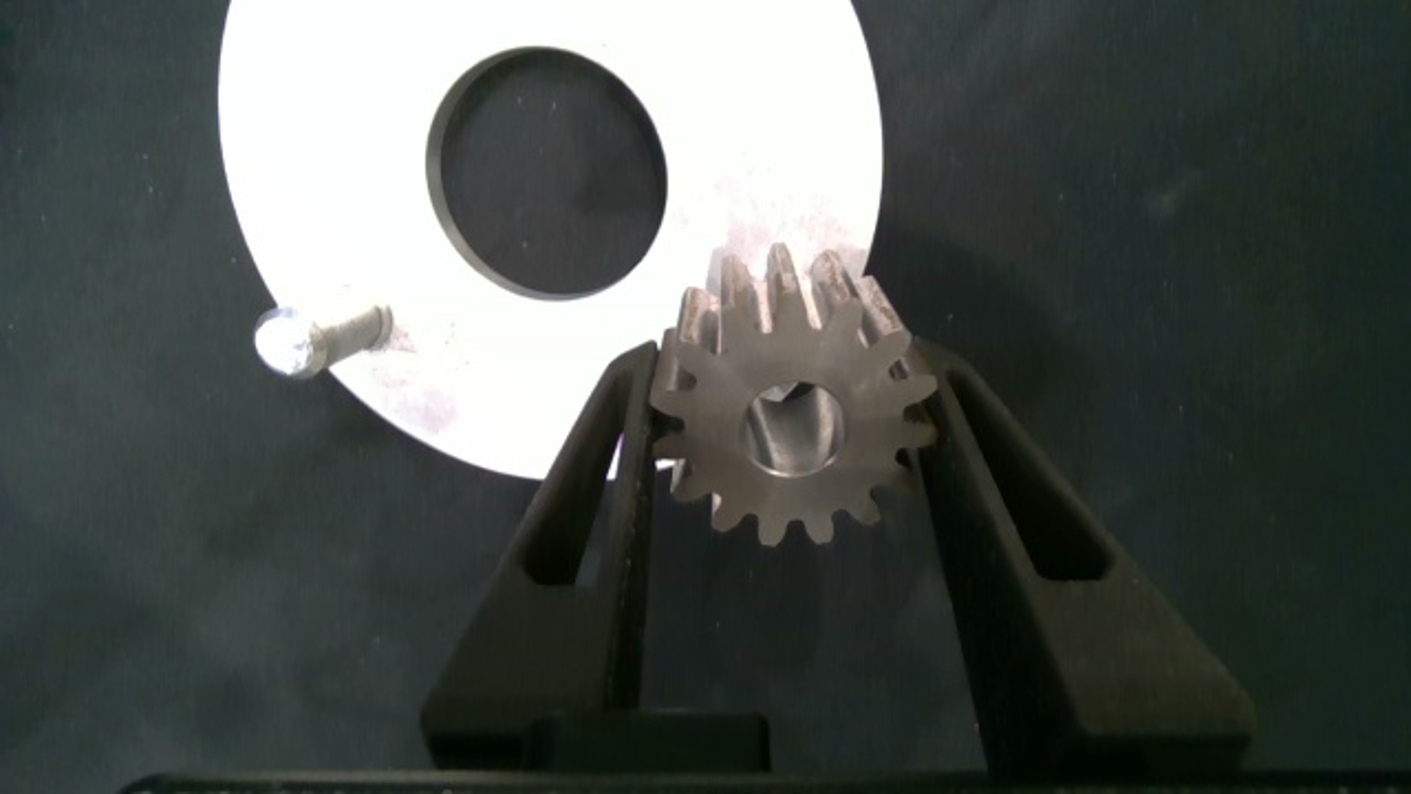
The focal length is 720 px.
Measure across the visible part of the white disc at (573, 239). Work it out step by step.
Actual span ≈ 13.3 cm
Edge pixels: (245, 239), (869, 239)
Span in pixels = 869 - 245 = 624 px
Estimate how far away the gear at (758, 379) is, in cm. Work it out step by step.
Actual span ≈ 4.0 cm
Edge pixels: (678, 323), (904, 480)
Span in pixels = sqrt((904 - 678)^2 + (480 - 323)^2) = 275 px
Distance from the camera = focal length * actual span / span in pixels = 720 * 4.0 / 275 = 10.5 cm
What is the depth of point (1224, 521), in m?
0.173
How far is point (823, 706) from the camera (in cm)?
19.9
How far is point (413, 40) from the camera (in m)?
0.140
